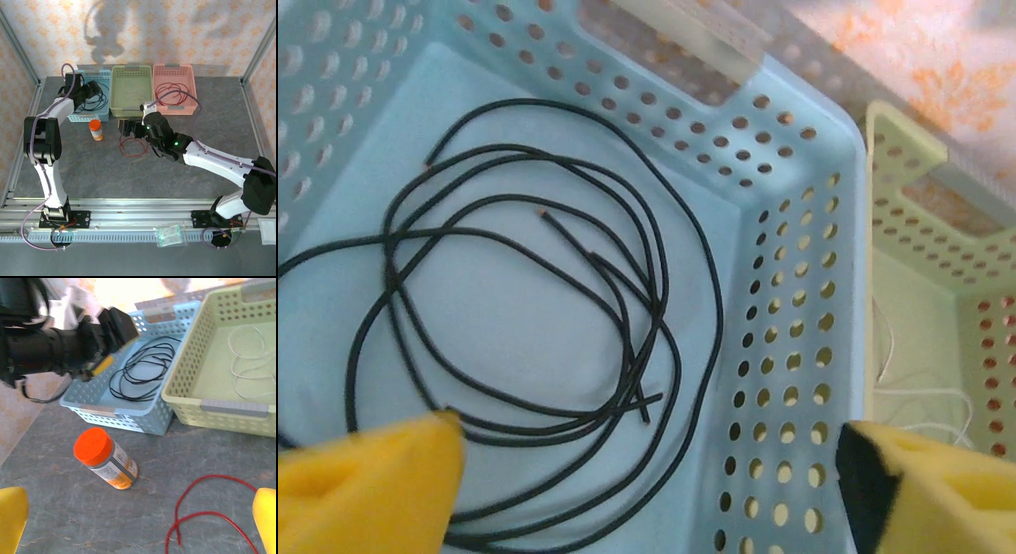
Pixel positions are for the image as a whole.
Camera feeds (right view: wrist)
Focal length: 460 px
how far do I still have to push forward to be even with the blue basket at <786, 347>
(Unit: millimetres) 100 mm
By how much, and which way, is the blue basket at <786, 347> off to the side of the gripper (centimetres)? right 6.2 cm
